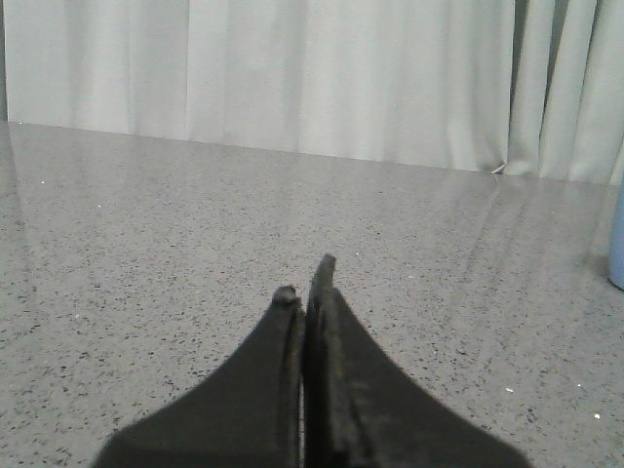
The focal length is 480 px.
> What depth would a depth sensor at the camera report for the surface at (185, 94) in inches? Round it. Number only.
30
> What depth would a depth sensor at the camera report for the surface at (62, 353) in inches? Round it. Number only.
10
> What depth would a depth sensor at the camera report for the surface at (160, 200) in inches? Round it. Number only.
20
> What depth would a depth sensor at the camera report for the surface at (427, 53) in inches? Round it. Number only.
29
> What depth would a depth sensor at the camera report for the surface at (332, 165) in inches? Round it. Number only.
29
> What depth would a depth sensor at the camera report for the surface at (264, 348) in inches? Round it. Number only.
3
